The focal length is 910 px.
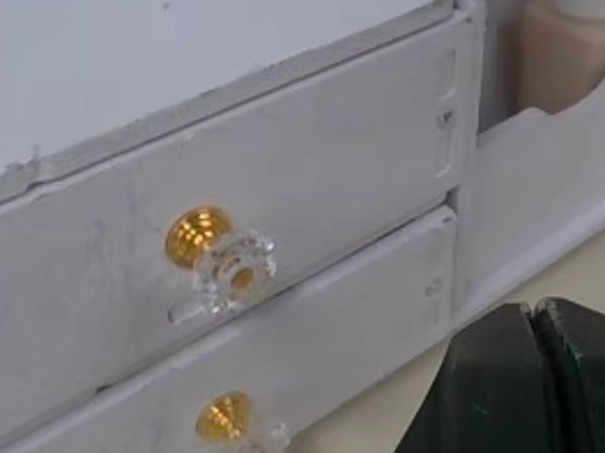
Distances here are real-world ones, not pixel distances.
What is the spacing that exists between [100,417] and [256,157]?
63 millimetres

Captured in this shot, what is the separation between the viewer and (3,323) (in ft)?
0.551

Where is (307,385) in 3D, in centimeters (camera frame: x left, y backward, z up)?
(-0.2, -23.2, -4.0)

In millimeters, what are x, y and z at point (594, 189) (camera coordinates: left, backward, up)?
(-97, -295, 13)

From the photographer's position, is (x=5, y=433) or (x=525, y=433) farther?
(x=5, y=433)

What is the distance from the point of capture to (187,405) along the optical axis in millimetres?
208

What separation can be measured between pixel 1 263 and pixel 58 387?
32 mm

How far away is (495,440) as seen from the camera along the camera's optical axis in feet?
0.222

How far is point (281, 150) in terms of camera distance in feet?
0.621

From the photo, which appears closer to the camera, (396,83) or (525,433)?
(525,433)

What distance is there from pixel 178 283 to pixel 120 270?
0.014m

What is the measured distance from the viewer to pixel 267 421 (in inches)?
8.94

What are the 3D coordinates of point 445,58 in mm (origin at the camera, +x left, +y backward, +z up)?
(-32, -205, 38)

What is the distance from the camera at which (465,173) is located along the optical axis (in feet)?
0.750

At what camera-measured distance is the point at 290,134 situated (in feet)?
0.619

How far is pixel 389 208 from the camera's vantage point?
0.712ft

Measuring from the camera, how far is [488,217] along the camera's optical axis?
0.259m

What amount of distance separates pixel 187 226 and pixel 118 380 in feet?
0.123

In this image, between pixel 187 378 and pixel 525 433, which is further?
pixel 187 378

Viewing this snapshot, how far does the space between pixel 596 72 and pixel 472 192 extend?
7.8cm
